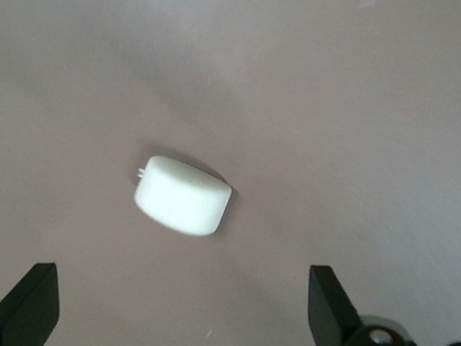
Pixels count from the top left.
Projected onto the approach axis, the distance from the fingertips to the white charger comes to 11.1 cm.
Lining up the fingers on the white charger means moving them 0.7 cm to the left and 0.9 cm up.
